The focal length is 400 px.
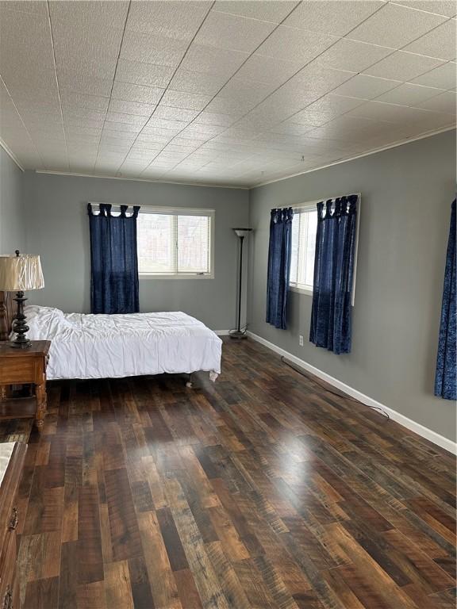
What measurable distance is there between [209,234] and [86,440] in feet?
13.5

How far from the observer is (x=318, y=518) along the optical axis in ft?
7.41

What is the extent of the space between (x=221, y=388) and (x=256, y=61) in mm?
3119

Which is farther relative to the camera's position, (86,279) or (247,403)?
(86,279)

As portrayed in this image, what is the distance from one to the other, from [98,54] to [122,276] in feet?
13.5

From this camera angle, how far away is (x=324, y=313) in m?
4.46

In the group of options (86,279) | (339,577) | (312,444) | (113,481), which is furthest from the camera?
(86,279)

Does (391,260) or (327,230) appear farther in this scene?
(327,230)

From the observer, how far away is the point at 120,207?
5.81 metres

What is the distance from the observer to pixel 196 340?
4.16 metres

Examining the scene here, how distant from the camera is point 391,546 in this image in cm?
207

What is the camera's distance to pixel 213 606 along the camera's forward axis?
1.68 metres

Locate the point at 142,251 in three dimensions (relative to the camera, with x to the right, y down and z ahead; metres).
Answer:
(-1.33, -0.81, 6.20)

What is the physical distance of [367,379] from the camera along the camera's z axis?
3959 millimetres

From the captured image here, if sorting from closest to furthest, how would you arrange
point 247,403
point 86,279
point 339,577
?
point 339,577
point 247,403
point 86,279

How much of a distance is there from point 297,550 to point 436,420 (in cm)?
180

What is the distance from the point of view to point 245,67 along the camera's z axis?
215 centimetres

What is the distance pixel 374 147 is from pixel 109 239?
3.75 meters

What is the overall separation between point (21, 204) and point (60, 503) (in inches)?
163

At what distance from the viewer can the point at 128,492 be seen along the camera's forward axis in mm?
2445

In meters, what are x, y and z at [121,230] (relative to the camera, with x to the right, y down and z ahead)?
(-1.55, -1.08, 5.86)

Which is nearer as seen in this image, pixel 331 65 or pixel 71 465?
pixel 331 65

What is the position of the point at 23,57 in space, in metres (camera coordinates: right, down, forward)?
(-1.07, -1.29, 2.10)
